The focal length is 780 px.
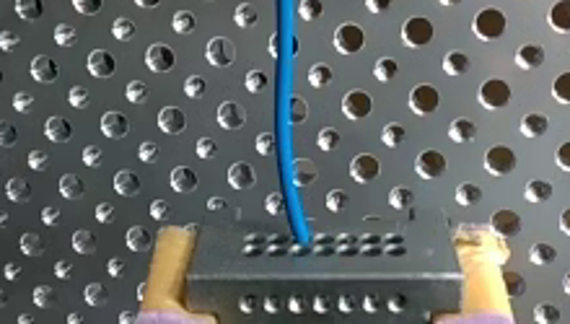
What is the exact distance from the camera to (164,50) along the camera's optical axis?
24.8 centimetres

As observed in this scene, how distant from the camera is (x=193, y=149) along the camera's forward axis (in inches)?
9.81

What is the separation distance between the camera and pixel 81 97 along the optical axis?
256 millimetres

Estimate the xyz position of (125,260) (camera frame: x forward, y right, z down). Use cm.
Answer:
(26.9, -5.4, 3.3)

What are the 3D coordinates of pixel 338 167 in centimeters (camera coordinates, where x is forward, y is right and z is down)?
(23.9, 1.6, 0.2)

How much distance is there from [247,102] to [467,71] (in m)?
0.07

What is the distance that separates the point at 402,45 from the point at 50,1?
0.11m

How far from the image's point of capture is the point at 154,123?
0.819 feet

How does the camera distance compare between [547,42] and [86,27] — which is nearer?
[547,42]

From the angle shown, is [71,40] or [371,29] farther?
[71,40]

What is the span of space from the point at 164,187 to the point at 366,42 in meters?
0.08

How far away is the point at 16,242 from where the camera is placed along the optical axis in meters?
0.28

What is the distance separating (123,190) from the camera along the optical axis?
10.30 inches

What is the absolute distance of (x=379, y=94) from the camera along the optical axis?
0.23 meters

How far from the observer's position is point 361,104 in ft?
0.78

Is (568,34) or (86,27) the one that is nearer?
(568,34)

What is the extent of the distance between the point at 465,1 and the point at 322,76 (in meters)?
0.05

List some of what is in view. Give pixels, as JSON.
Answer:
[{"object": "blue cable", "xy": [283, 71]}, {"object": "black connector", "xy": [322, 278]}]
